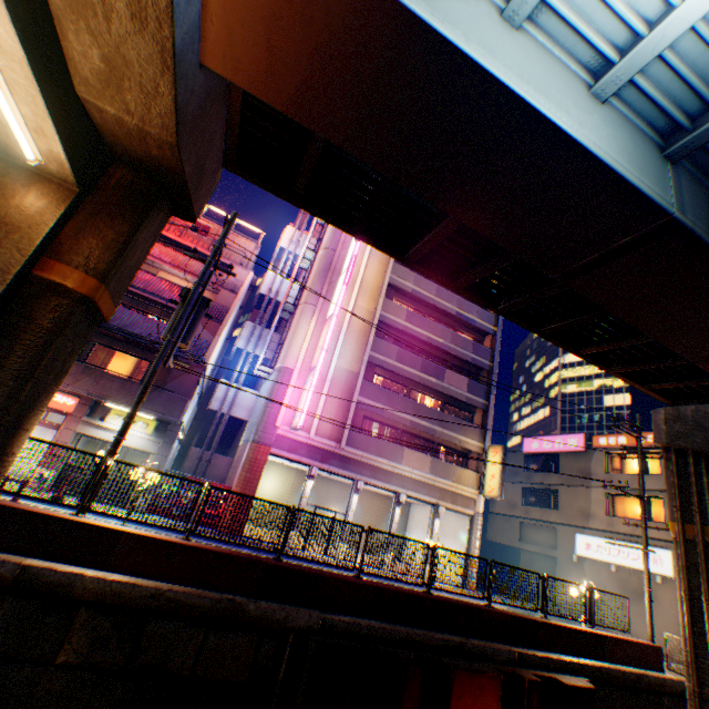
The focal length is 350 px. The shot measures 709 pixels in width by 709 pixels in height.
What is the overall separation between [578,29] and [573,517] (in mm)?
31615

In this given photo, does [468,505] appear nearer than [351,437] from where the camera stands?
No

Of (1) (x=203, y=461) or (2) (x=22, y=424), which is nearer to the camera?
(2) (x=22, y=424)

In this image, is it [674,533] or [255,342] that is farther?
[255,342]

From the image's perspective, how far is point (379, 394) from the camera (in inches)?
888

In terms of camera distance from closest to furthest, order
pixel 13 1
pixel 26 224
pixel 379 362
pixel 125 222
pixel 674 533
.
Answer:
pixel 13 1, pixel 26 224, pixel 125 222, pixel 674 533, pixel 379 362

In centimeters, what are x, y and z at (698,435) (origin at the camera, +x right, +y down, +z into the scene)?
(1229, 291, 1266)

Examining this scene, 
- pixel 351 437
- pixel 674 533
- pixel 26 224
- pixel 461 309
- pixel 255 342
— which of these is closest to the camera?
pixel 26 224

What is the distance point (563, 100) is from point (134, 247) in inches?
303

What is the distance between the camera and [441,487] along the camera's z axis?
2281 centimetres

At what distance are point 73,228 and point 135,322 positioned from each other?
13.1 meters

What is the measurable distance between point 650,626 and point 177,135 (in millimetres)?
21278

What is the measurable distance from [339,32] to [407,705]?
1231 cm

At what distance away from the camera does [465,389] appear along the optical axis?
25.5 meters

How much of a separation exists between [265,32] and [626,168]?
5.39m

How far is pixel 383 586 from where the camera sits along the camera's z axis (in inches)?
368

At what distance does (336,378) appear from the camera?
71.7 feet

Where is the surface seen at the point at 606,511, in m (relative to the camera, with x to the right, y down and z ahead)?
(18.42, 11.46, 25.91)

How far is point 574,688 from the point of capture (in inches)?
380

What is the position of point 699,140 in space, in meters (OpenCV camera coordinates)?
(5.38, -3.34, 5.53)

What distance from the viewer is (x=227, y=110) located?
23.8ft

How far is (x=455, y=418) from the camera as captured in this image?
24500mm

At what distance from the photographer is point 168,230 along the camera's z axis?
26.4 m
